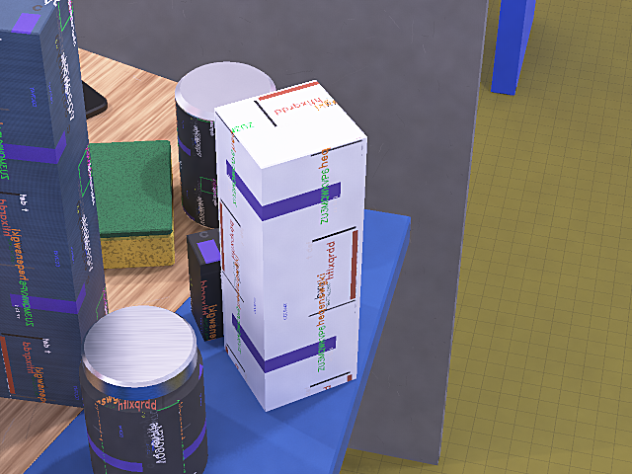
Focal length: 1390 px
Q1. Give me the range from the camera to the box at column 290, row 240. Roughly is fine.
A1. 83 centimetres

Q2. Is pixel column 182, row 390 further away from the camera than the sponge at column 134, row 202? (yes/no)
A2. No

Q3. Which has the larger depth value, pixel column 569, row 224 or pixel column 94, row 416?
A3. Pixel column 569, row 224

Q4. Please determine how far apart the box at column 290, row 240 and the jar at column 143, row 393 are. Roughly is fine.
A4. 13 centimetres

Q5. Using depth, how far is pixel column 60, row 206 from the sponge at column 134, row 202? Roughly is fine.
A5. 22 centimetres

